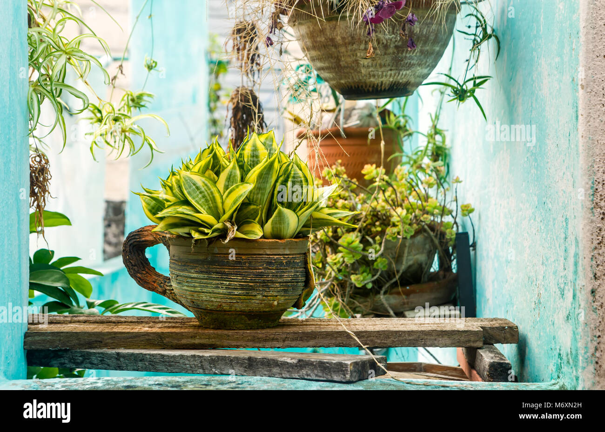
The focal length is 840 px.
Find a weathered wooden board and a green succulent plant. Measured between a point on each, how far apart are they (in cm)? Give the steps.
Weathered wooden board: pixel (259, 337), depth ≈ 105.4 cm
Green succulent plant: pixel (242, 194), depth ≈ 101.5 cm
Difference in the image plane ≈ 17.9 cm
Depth difference = 105.4 - 101.5 = 3.9 cm
Distance = √(difference in the image plane² + depth difference²) = √(17.9² + 3.9²) = 18.3 cm
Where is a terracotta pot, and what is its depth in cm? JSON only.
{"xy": [225, 276], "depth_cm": 103.2}
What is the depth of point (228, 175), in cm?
104.0
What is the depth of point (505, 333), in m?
1.13
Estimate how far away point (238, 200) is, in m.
1.02
